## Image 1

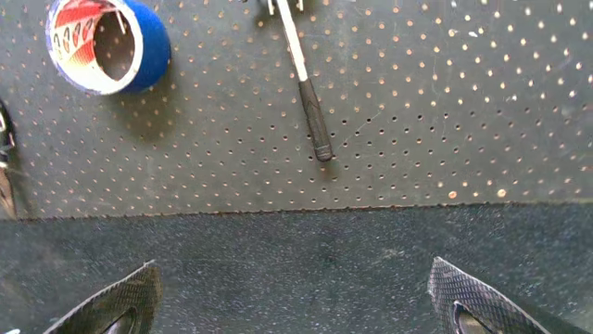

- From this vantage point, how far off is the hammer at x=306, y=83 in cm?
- 30.1 centimetres
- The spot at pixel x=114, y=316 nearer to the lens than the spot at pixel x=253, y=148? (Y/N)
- Y
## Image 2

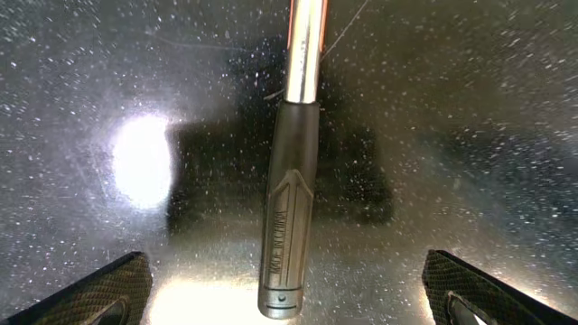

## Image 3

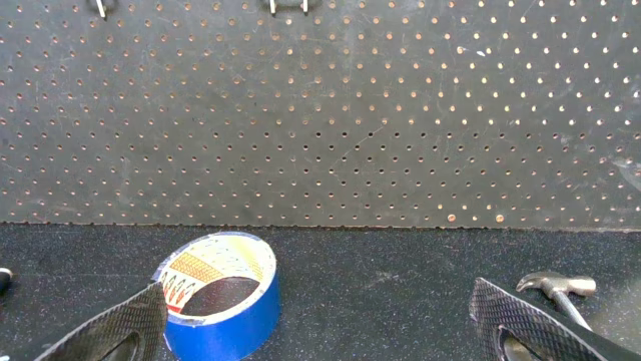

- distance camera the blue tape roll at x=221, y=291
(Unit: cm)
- 28.7 centimetres
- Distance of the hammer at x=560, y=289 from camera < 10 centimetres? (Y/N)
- N
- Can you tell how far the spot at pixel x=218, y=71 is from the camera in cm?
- 30.7 centimetres
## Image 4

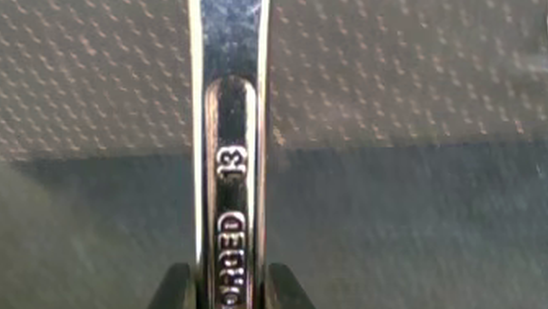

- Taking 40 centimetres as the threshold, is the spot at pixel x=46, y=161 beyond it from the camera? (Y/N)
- Y
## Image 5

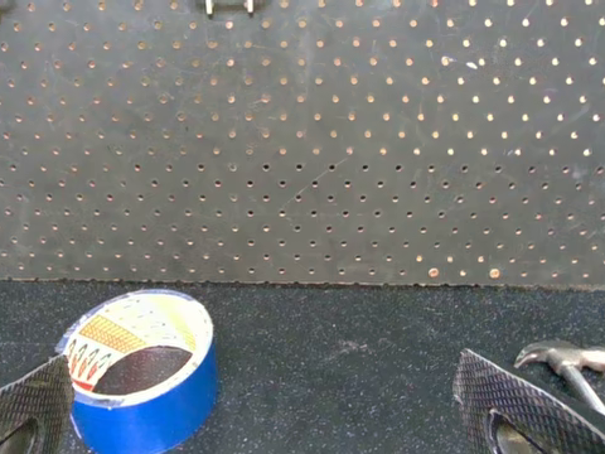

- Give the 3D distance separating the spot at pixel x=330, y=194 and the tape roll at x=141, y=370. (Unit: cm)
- 19.1 centimetres
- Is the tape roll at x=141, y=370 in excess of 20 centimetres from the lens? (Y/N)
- Y
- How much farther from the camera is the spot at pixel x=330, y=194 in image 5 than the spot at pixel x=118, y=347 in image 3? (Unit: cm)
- 25.7 centimetres
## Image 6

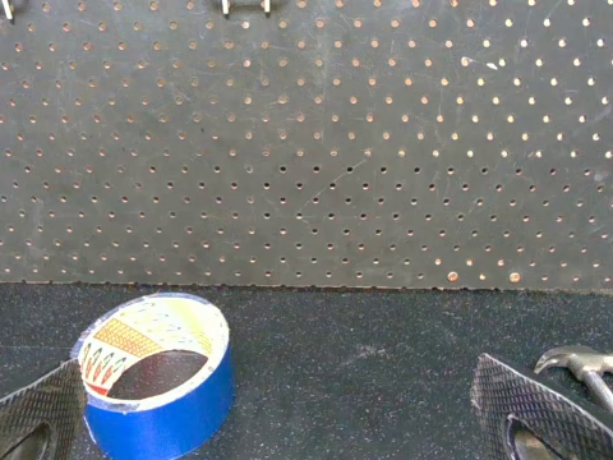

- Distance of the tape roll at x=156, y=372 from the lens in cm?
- 27.9 centimetres
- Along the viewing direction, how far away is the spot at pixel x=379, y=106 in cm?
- 30.8 centimetres
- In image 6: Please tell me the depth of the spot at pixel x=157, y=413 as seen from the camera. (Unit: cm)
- 20.6 centimetres
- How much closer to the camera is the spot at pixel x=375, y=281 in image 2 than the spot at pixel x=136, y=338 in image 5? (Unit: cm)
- 16.0 centimetres
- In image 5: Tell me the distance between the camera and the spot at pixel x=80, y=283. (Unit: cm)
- 35.1 centimetres
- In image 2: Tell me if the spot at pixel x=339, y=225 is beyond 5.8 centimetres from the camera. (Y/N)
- Y
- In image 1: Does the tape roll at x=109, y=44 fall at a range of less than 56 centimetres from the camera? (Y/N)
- Y
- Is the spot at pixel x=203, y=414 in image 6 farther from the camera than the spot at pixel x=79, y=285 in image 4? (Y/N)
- N
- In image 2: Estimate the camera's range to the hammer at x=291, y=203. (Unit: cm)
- 9.6 centimetres
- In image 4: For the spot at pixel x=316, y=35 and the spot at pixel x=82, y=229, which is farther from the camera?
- the spot at pixel x=82, y=229
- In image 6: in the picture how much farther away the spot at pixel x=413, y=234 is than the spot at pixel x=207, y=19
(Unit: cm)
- 5.8 centimetres
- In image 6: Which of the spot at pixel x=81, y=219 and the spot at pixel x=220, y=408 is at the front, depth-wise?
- the spot at pixel x=220, y=408
